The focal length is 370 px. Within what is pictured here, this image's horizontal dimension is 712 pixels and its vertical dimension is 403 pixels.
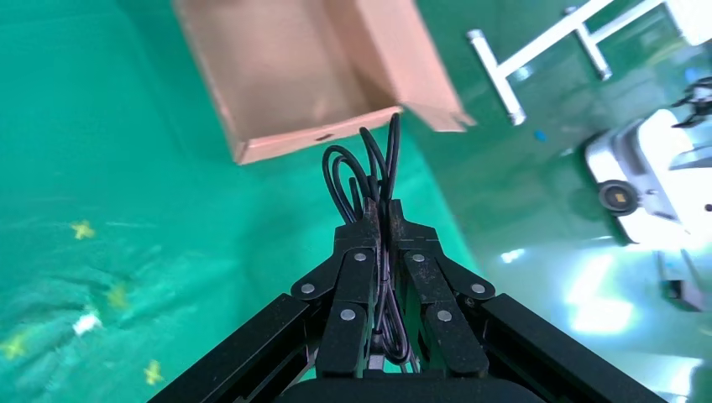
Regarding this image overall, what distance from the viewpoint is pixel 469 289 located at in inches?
3.99

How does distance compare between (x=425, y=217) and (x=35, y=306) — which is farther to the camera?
(x=425, y=217)

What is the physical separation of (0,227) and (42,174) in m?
0.05

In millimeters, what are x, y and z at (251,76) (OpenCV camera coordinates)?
(-112, -135, 383)

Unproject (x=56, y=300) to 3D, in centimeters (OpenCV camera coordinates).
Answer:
(-22.0, 6.9, 26.4)

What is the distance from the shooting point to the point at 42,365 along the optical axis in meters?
0.25

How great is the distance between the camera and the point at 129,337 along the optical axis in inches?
10.99

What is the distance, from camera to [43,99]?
0.962 ft

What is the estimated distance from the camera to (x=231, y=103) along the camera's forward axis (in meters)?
0.37

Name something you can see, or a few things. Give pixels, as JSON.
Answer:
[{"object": "bundled thin cord", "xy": [373, 175]}]

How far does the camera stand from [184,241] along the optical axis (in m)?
0.32

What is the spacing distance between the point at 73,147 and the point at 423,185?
349 mm

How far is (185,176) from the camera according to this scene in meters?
0.33

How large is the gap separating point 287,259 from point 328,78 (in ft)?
0.70

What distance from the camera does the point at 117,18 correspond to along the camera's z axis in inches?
13.33

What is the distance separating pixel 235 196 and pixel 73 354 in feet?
0.55
